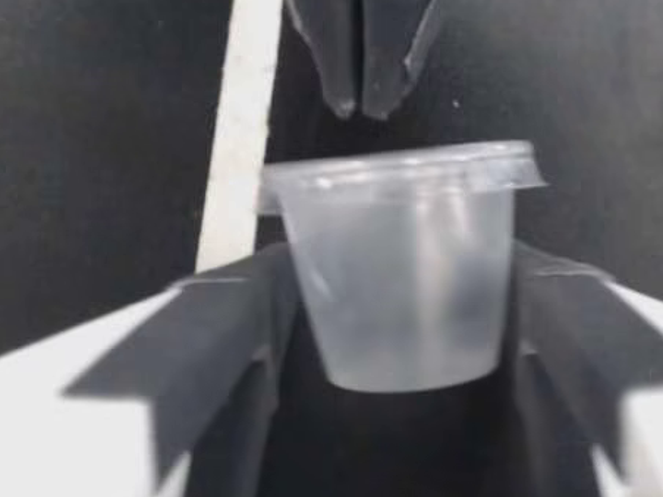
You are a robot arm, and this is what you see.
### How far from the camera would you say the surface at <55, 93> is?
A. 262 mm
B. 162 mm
B

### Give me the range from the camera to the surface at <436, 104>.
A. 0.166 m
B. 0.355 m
A

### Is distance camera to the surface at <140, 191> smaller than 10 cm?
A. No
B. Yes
A

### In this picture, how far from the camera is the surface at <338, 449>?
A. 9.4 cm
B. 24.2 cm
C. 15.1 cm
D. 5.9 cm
C

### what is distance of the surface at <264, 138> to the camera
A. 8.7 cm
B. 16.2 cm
B

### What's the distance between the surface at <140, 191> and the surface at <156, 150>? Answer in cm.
0.8 cm

